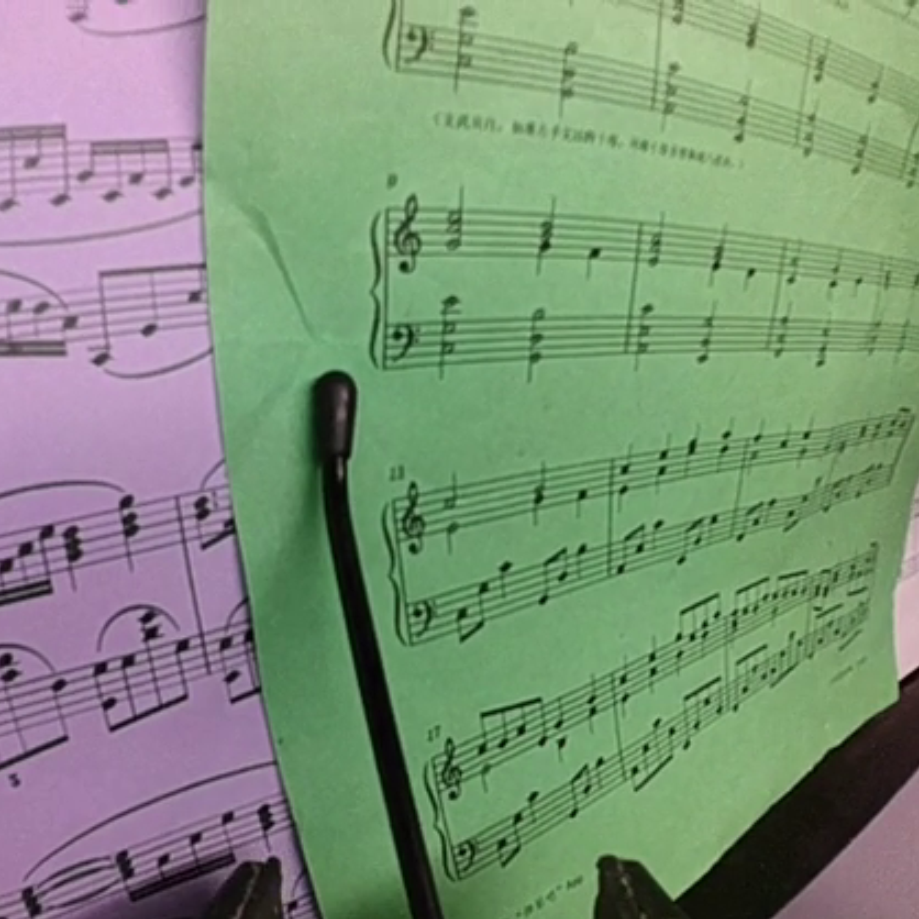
Estimate how much forward motion is left before the fingertips draw even with the green page at (647, 264).
2.9 in
How far do I need to slide sideways to line up with the green page at (647, 264)?
right: 1.5 in
Q: Based on the wrist camera image, which vertical direction must the end effector shift to point directly at the green page at (647, 264)?
up
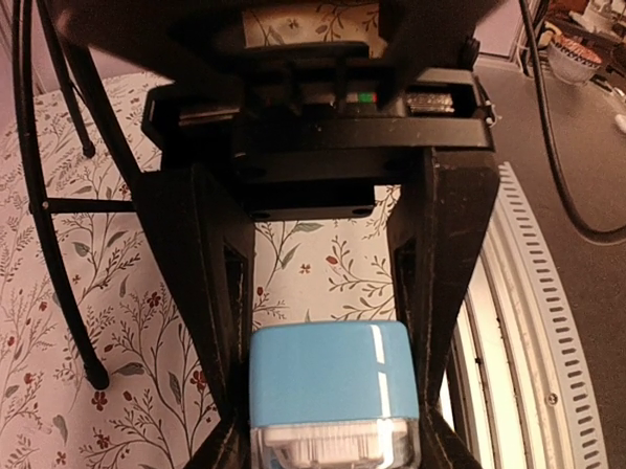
Estimate how much forward motion is left before the fingertips draw even with the stand leg at (75, 109).
10.9 in
How far do I need to slide sideways to line up with the stand leg at (75, 109)?
left: 11.3 in
Q: Based on the wrist camera image, which vertical direction must the end effector shift to point directly at the stand leg at (75, 109)?
up
